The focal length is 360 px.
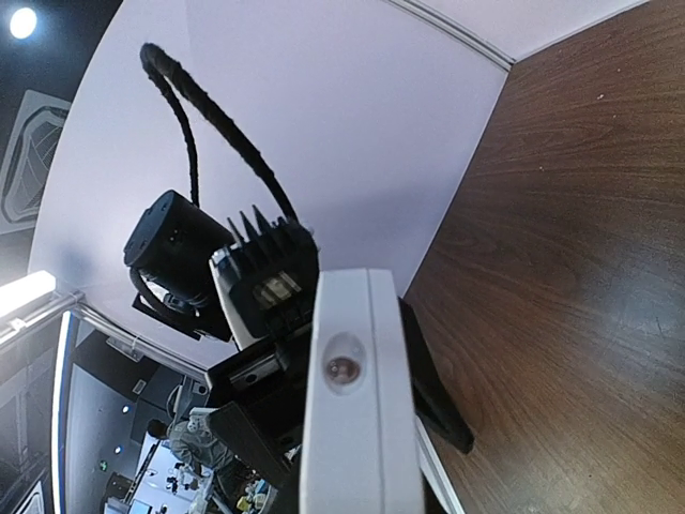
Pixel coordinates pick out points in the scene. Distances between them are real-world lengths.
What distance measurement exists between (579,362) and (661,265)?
11.8 cm

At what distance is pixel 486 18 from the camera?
63.1 cm

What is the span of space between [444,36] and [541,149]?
1.428 feet

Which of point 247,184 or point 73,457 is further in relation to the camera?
point 73,457

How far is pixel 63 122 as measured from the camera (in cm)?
178.2

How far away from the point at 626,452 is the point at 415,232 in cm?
64.5

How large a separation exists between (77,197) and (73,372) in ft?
13.320

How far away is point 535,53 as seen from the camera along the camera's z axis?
0.610m

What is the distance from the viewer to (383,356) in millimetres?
62

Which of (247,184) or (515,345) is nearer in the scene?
(515,345)

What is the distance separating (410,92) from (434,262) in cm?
38.1

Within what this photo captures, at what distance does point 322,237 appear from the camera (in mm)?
792

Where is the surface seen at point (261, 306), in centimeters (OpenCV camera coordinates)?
(-3.3, 2.0, 13.5)

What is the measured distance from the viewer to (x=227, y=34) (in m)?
0.687

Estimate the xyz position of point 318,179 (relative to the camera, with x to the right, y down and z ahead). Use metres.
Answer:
(-0.062, -0.161, 0.766)

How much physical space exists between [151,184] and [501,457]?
2.696 ft

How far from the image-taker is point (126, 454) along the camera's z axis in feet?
14.846

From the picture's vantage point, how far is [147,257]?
0.606ft

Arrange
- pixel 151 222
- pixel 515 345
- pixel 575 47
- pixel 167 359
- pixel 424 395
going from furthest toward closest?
pixel 167 359 > pixel 575 47 > pixel 515 345 > pixel 151 222 > pixel 424 395

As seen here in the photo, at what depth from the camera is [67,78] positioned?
1.631 metres

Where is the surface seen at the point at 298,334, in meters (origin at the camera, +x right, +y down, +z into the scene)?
(-0.024, 0.038, 0.170)

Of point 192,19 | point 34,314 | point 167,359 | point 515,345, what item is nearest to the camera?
point 515,345
